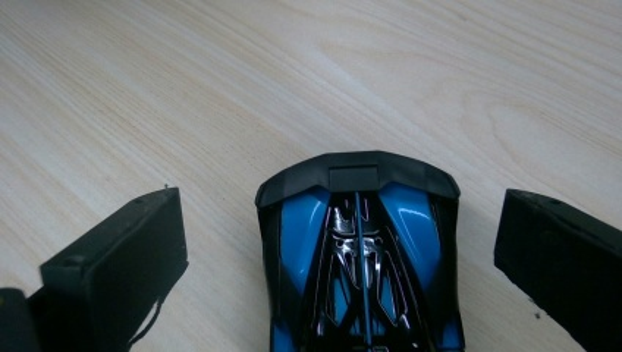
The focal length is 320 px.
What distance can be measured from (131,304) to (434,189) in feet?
0.295

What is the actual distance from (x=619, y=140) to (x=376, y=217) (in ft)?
0.423

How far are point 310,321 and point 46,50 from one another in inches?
8.08

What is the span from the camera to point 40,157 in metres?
0.157

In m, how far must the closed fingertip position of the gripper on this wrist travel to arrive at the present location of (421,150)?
0.058

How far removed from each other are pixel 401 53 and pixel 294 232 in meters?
0.115

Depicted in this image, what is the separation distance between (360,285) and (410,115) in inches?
3.55

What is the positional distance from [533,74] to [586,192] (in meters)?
0.062

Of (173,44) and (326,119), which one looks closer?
(326,119)

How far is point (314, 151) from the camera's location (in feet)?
0.491

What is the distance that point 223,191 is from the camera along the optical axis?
0.146 m

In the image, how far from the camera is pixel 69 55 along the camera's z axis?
17.7cm

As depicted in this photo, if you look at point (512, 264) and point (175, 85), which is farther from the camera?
point (175, 85)

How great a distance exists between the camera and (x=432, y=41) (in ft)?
0.544

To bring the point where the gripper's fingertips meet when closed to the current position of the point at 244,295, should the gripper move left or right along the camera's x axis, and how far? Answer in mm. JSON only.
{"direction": "left", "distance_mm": 36}

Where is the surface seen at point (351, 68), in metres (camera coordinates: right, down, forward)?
(0.021, -0.055, 0.163)

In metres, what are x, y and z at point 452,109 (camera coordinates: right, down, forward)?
(0.068, -0.032, 0.153)

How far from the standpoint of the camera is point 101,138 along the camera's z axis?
15.8 centimetres

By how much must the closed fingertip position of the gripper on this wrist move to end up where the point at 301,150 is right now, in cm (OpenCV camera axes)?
(-1.3, -1.8, 3.8)

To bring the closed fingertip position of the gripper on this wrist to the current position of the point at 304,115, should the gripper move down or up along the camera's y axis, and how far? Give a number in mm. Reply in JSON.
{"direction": "up", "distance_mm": 36}

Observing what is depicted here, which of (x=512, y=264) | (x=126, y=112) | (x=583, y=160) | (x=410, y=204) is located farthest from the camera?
(x=126, y=112)

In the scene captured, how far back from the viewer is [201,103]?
0.162m

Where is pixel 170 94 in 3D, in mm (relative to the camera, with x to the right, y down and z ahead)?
(-72, -42, 164)

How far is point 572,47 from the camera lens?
0.160m

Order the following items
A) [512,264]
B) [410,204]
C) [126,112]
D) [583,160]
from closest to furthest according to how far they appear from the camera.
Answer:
[512,264]
[410,204]
[583,160]
[126,112]

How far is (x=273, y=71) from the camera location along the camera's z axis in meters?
0.165

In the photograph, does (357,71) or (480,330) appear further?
(357,71)
